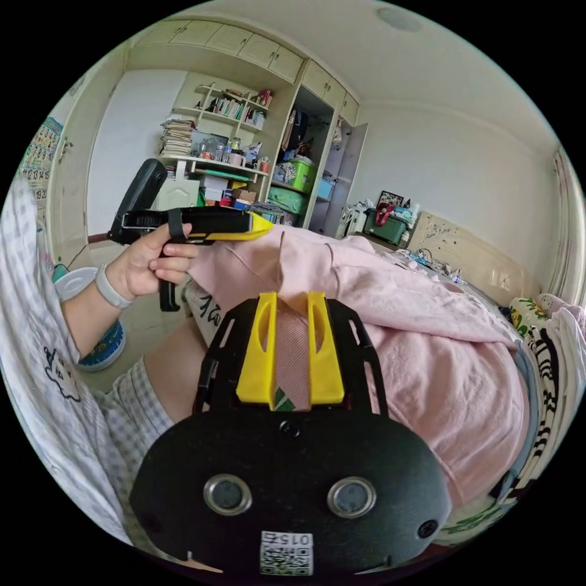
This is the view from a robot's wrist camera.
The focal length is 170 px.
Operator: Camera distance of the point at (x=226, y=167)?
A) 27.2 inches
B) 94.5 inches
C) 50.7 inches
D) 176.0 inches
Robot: C
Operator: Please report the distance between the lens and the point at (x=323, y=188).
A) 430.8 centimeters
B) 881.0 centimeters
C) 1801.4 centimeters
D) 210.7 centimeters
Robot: D
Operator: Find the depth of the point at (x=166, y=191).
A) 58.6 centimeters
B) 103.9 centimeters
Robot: B
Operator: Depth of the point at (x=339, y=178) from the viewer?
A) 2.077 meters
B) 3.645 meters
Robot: A
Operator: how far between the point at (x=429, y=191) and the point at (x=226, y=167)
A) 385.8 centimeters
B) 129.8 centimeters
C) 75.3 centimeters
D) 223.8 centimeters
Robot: D
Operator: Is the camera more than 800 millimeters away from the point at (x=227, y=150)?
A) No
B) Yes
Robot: B
